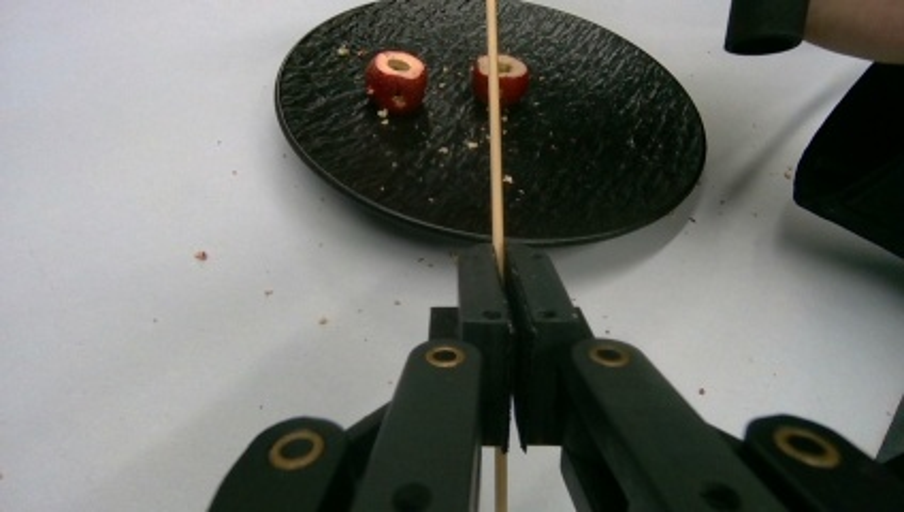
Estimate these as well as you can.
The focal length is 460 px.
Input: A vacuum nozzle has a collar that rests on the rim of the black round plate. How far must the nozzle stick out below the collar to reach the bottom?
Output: 0.014 meters.
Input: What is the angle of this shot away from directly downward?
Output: 39 deg.
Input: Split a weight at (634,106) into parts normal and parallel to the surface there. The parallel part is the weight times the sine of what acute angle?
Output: 17 deg.
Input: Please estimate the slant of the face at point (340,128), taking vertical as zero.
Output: 74 deg.
